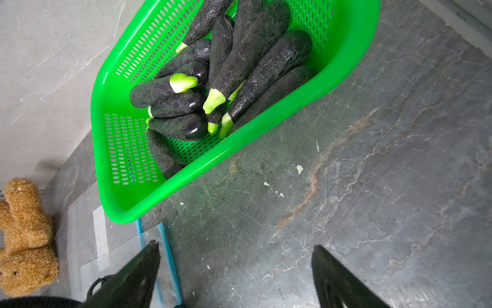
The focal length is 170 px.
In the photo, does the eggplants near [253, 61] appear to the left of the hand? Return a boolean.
false
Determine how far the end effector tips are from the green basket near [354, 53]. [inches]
5.6 in
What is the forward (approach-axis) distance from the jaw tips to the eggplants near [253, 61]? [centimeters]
17.5 cm
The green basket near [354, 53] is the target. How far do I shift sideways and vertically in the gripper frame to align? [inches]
3.1 in to the right / 3.7 in up
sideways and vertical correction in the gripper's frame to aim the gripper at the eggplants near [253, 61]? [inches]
0.7 in to the right / 3.5 in up
